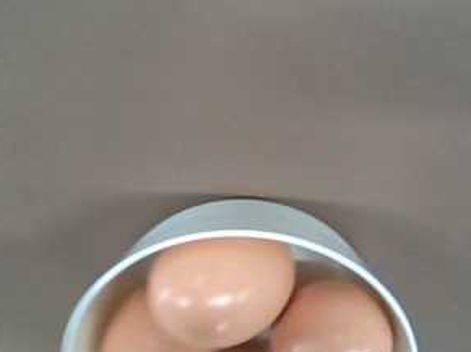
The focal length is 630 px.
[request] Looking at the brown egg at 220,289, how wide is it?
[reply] Somewhere near 1.8 inches.
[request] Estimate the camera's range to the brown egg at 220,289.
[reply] Roughly 7.7 inches.
